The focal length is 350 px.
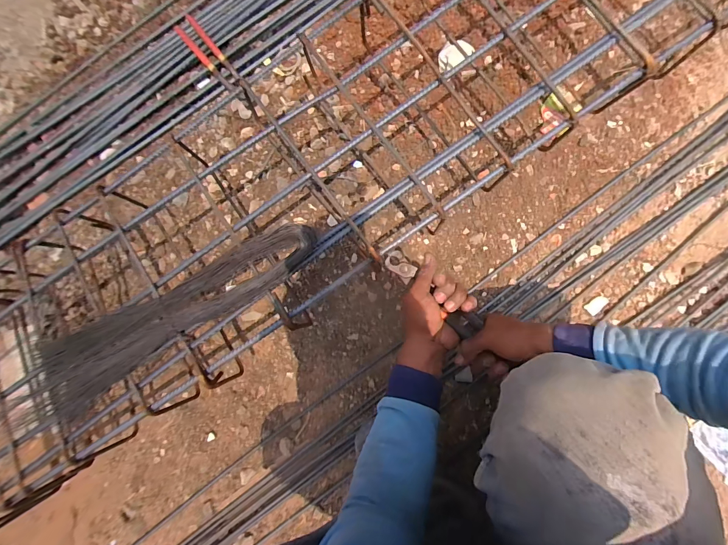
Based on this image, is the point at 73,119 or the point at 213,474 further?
the point at 73,119

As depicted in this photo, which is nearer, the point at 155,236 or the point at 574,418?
the point at 574,418

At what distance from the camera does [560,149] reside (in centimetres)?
65.5

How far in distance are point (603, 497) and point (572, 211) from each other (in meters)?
0.566

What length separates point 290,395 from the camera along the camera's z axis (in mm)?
655

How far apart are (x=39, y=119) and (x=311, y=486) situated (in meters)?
1.017

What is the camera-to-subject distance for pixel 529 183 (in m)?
0.658

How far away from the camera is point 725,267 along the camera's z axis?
23.79 inches

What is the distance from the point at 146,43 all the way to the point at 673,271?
116.1 cm

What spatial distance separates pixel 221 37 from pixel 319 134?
31.1 cm

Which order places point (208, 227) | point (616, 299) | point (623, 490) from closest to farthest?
point (623, 490)
point (616, 299)
point (208, 227)

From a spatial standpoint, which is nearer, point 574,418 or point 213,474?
point 574,418

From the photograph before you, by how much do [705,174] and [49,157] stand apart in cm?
132.2

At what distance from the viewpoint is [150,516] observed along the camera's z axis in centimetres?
66.7

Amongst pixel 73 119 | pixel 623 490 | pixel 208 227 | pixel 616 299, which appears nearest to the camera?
pixel 623 490

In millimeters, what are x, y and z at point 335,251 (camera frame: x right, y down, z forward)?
(-56, -41, 676)

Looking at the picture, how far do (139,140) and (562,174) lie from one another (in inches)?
33.84

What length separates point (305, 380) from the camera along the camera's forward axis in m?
0.660

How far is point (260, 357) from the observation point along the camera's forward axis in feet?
2.205

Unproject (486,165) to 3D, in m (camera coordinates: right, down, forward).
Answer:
(0.233, -0.204, 0.662)

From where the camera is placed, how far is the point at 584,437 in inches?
8.41

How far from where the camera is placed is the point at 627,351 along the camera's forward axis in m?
0.348

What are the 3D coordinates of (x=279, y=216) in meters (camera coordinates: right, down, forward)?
(-0.167, -0.111, 0.687)
